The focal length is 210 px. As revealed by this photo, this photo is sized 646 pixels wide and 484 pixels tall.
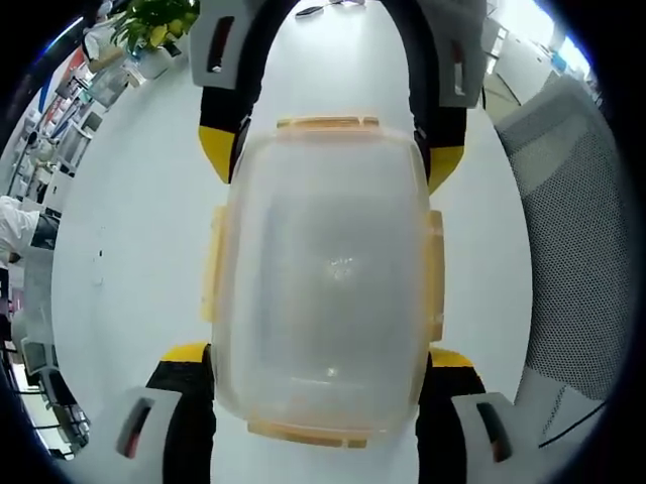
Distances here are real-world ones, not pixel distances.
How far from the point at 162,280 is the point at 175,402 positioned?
20.0 centimetres

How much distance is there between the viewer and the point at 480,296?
147 millimetres

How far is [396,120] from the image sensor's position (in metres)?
0.196

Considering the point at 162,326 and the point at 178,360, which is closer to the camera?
the point at 178,360

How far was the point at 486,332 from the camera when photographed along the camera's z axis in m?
0.139

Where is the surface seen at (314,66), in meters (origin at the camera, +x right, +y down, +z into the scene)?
(-0.010, -0.282, 0.238)

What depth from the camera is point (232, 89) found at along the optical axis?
0.225ft

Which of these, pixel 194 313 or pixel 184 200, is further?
pixel 184 200

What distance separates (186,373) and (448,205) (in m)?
0.222

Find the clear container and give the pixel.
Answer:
(325, 277)

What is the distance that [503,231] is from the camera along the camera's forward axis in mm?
155

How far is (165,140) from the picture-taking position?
0.252m

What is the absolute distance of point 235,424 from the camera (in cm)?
15.0

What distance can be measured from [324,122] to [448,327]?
184mm

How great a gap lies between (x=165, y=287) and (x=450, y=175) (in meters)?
0.326

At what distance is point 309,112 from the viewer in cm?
21.2

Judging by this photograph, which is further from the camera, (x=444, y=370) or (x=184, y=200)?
(x=184, y=200)

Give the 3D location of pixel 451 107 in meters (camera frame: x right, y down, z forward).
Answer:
(0.059, -0.064, 0.067)

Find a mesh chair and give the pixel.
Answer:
(580, 232)
